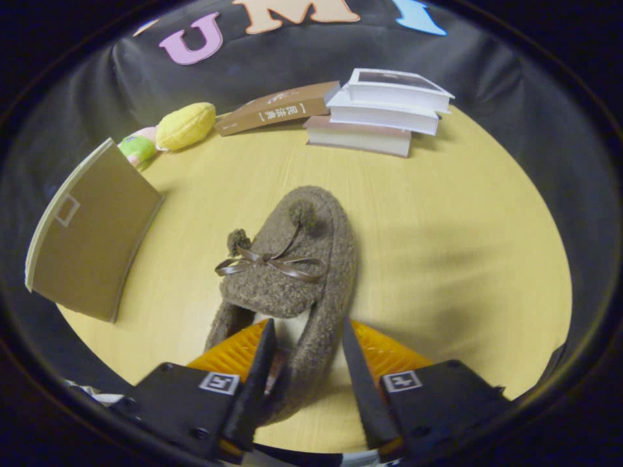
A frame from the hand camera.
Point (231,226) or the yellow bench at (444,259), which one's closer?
yellow bench at (444,259)
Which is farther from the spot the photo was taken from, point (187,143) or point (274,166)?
point (187,143)
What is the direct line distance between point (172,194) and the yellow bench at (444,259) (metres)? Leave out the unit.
0.427
